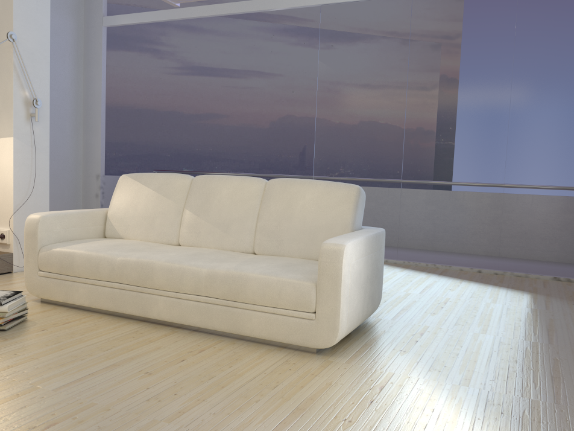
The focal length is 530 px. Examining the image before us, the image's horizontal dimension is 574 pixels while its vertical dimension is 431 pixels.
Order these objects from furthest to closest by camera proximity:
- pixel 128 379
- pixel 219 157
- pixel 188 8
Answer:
pixel 219 157, pixel 188 8, pixel 128 379

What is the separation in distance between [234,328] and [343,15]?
4108mm

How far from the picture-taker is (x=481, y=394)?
222 centimetres

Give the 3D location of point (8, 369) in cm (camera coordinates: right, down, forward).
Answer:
(-119, 66, 228)

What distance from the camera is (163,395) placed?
2.09 metres

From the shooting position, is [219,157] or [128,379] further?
[219,157]

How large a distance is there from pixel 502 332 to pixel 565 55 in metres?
3.03

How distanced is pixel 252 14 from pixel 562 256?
338 inches

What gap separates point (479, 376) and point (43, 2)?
4290 mm

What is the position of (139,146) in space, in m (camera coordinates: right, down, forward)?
(-2.92, -1.37, 10.60)

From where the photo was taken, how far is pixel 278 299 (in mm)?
2680

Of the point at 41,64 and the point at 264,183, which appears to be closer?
the point at 264,183

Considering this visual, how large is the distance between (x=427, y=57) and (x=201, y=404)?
4451 mm

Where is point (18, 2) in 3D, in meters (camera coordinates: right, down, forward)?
(-2.10, -1.67, 4.21)

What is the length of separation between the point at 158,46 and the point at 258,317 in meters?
9.01

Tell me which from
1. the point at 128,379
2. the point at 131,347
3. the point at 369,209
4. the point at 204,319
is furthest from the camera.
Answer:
the point at 369,209

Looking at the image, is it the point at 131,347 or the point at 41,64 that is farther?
the point at 41,64

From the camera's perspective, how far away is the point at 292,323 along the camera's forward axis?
2.66 m

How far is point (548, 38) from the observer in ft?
16.2

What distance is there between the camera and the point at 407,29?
5.47 m

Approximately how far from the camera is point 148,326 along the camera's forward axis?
3.00 m

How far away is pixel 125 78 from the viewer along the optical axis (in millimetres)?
10425

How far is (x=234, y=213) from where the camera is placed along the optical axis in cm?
345
